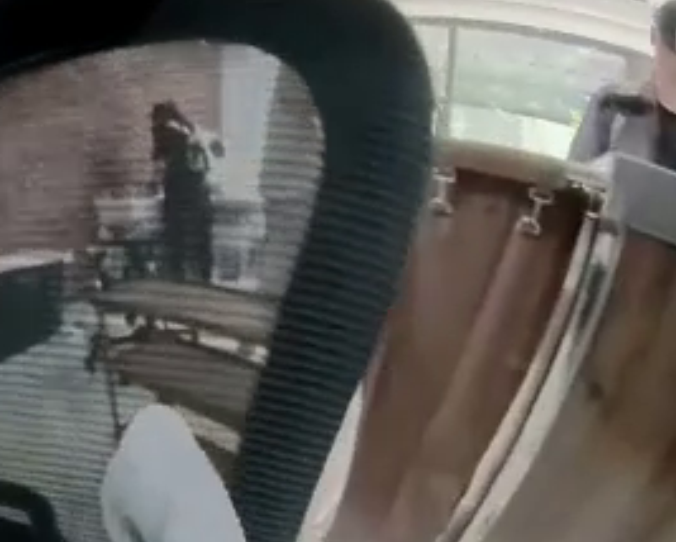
Where along the depth axis is the surface at x=449, y=140, counting from the camera (mm)? -> 509 mm
How distant is the surface at x=527, y=267 from the surface at x=449, y=140 (mm)? -> 178 mm
The surface at x=426, y=241 is how far from the camera (mm)? -> 551 mm
What depth does the camera see the surface at x=426, y=249 at (mm)? -> 554 mm
How much distance separates the camera from the surface at x=462, y=262 (mm)? -> 538 mm
